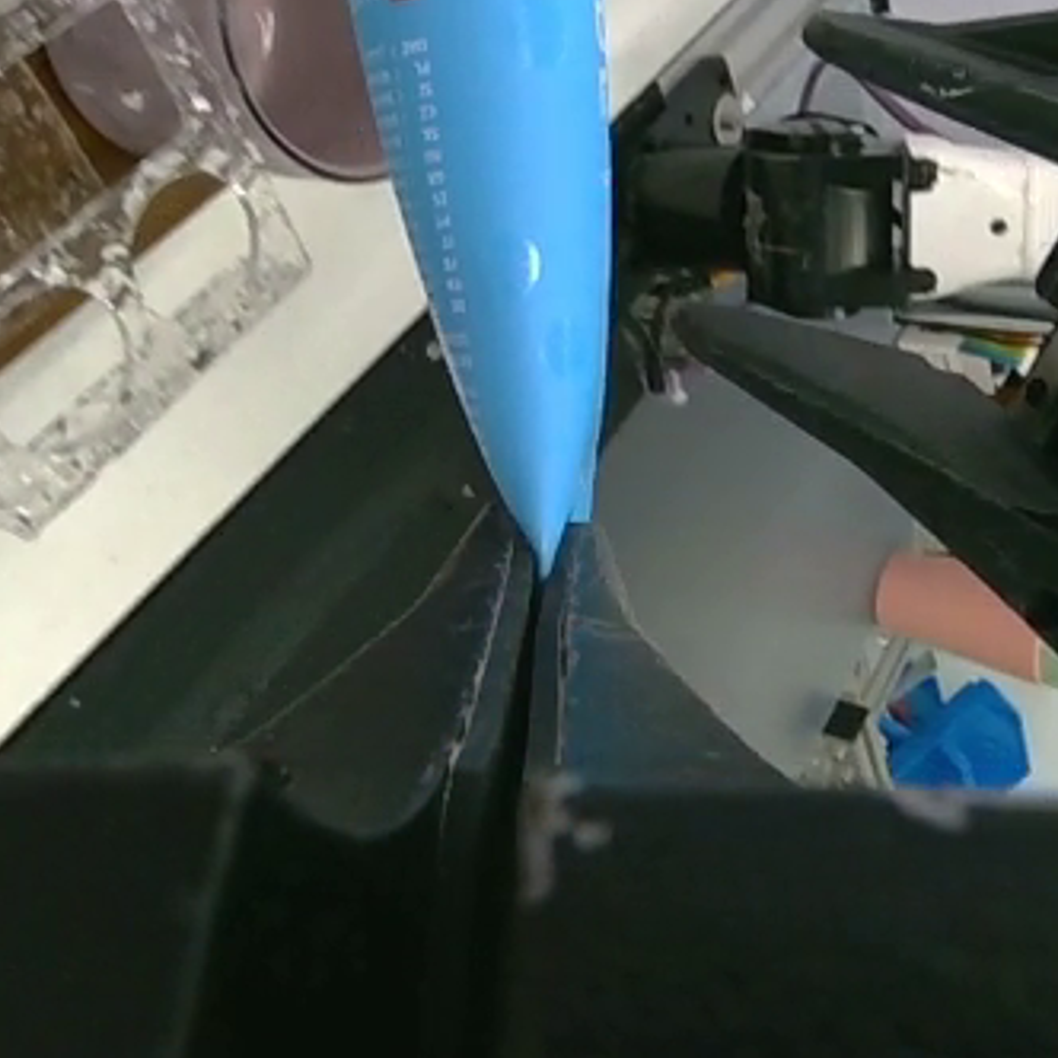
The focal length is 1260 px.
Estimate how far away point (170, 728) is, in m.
0.443
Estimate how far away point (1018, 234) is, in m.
0.519
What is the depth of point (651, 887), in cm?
3.2
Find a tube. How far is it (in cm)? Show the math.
Position in the image: (482, 33)
Edges: (369, 101), (608, 79)
Apparent size = sqrt((608 - 369)^2 + (101 - 79)^2) = 240 px
True size ≈ 2.4 cm
Distance from the camera = focal length * true size / apparent size = 1260 * 2.4 / 240 = 12.6 cm
